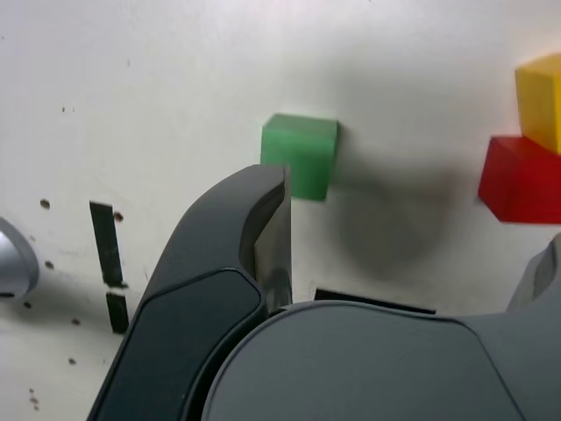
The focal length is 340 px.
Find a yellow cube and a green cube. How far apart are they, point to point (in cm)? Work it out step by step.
Yellow cube: at (538, 78), depth ≈ 16.6 cm
Green cube: at (301, 144), depth ≈ 18.1 cm
Difference in the image plane ≈ 12.0 cm
Depth difference = 18.1 - 16.6 = 1.5 cm
Distance = √(difference in the image plane² + depth difference²) = √(12.0² + 1.5²) = 12.1 cm
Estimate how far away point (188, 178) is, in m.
0.247
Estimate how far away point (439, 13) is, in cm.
17.6
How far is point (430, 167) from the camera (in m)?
0.214
